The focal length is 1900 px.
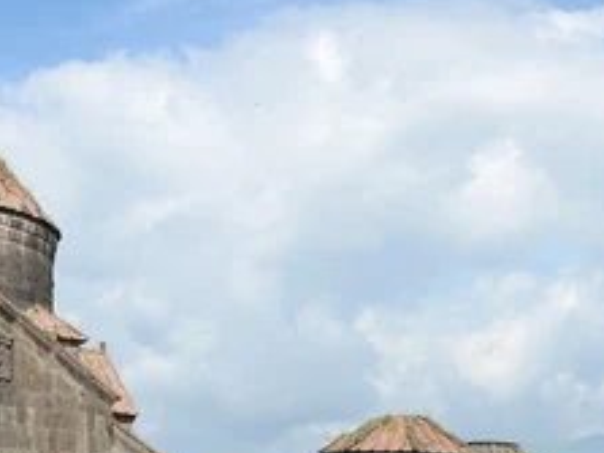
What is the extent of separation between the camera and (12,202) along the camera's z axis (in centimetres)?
3690

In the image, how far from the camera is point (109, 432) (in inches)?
1384

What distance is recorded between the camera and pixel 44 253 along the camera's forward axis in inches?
1479

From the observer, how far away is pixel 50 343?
34.7m

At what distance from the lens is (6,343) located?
112 ft

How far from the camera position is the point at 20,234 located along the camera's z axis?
36.9 m

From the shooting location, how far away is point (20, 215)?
121 feet

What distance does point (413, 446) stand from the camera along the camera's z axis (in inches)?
1349

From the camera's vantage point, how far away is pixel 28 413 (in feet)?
113
